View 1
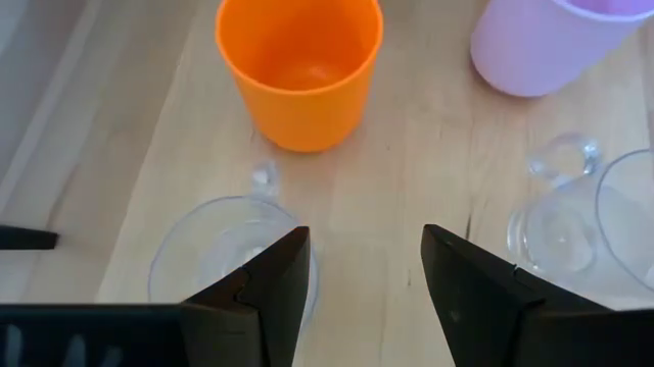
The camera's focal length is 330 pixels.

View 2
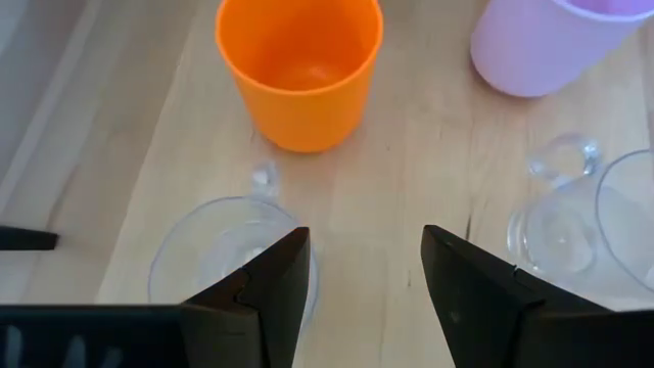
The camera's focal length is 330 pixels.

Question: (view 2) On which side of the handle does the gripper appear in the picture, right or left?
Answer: left

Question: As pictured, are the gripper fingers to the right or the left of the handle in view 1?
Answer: left

